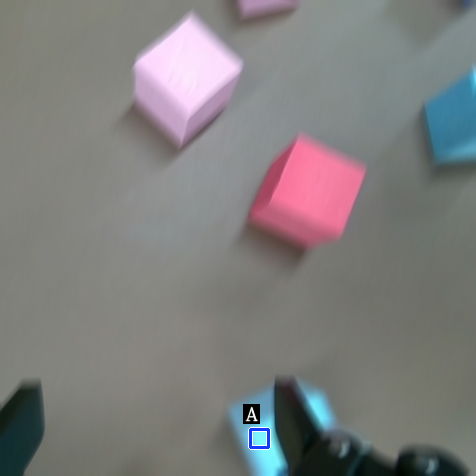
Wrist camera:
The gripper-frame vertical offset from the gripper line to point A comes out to 8.6 cm down.
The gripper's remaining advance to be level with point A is 9.7 cm.
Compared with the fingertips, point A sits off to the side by 6.4 cm to the right.
